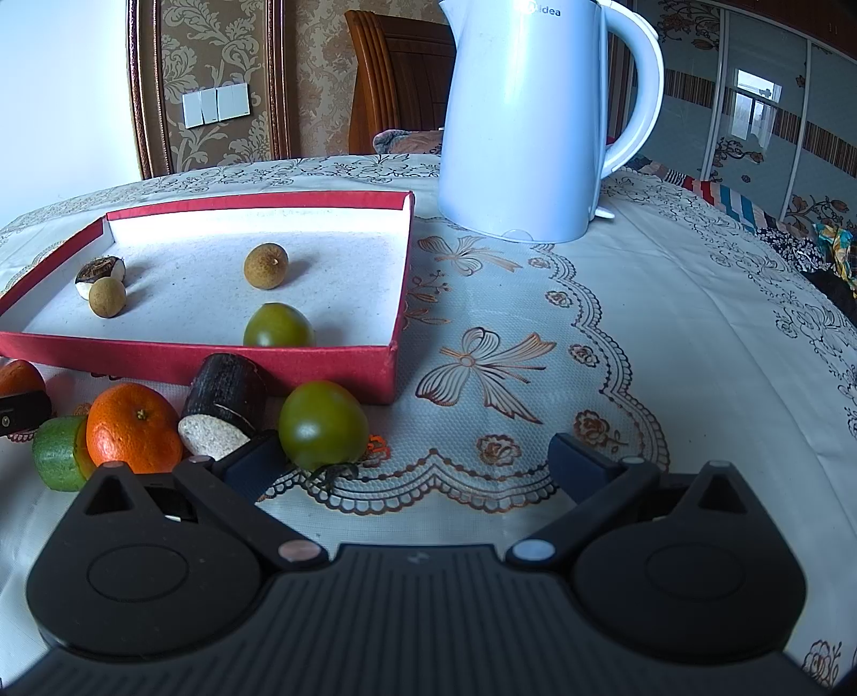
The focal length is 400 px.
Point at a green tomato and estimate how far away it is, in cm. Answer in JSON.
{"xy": [322, 426], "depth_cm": 13.2}
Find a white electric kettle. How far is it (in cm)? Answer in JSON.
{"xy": [525, 160], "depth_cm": 29.3}
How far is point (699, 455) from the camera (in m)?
0.149
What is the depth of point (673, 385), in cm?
18.7
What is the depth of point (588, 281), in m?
0.269
